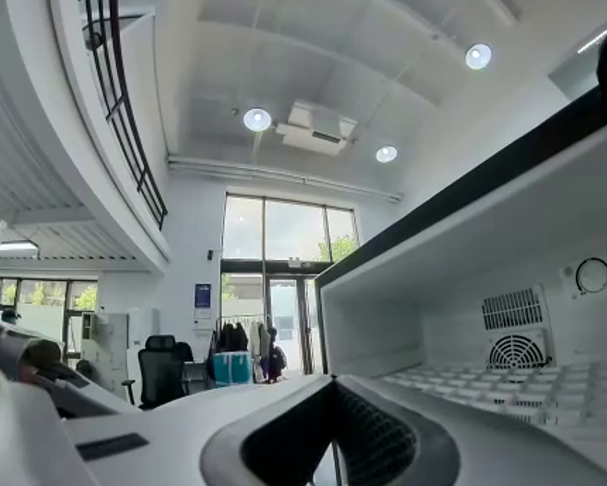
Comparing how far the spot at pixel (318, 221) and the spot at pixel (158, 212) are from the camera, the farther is the spot at pixel (318, 221).
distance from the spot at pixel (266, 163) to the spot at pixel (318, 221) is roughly 1.7 metres
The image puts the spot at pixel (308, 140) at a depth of 4.2 metres.
